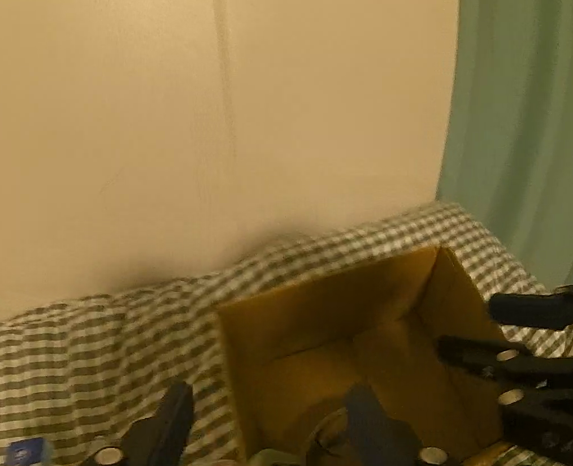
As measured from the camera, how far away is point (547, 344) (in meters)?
0.31

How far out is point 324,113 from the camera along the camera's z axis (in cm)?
39.3

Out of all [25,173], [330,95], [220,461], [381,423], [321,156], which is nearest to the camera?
[381,423]

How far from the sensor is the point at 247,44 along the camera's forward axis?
0.32m

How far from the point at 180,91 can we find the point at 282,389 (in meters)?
0.31

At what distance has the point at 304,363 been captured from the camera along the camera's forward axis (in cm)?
32.7

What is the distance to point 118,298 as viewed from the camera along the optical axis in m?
0.39

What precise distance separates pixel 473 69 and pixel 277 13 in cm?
35.0

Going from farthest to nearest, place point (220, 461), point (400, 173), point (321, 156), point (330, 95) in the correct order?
point (400, 173) > point (321, 156) > point (330, 95) > point (220, 461)

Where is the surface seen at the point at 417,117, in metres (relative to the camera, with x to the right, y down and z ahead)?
(0.181, -0.166, 0.444)

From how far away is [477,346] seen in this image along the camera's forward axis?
0.450 feet

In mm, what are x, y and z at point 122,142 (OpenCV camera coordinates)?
(-164, -99, 322)

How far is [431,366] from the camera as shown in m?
0.31

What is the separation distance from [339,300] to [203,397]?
16.3cm

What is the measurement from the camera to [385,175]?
18.68 inches

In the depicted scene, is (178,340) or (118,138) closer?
(118,138)

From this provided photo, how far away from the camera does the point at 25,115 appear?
25.9 cm

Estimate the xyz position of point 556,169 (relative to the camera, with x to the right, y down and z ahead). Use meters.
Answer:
(0.686, -0.202, 0.687)

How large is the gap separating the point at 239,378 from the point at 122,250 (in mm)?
220

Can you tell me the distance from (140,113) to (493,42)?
56.9cm

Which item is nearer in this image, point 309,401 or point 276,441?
point 276,441

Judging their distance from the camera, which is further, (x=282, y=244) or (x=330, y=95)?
(x=282, y=244)

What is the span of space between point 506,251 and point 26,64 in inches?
25.40
